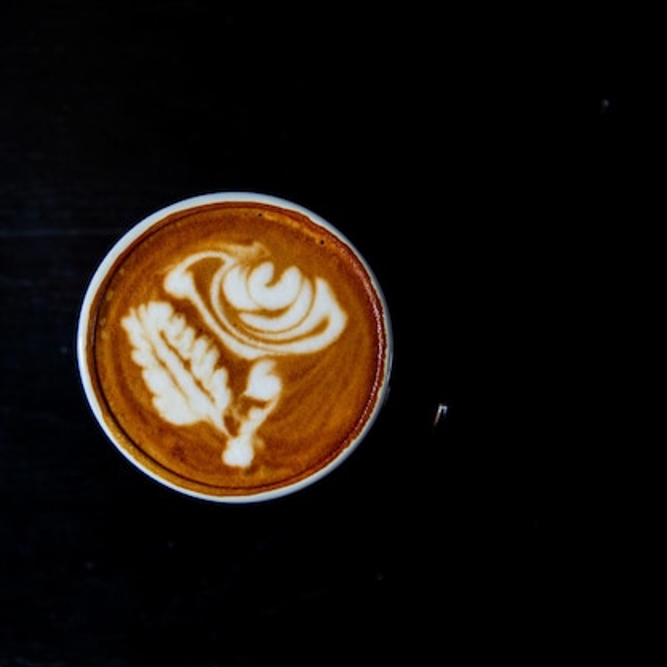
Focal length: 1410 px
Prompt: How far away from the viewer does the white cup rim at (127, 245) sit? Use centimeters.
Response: 40.8 cm

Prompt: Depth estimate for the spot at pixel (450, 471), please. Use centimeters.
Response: 44.7 cm

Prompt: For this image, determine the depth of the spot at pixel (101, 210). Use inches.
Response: 17.5 in

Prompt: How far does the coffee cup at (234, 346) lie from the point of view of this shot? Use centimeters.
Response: 41.3 cm

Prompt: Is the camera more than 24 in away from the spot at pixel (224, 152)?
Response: no

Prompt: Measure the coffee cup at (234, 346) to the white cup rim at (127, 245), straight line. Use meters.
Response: 0.043 m

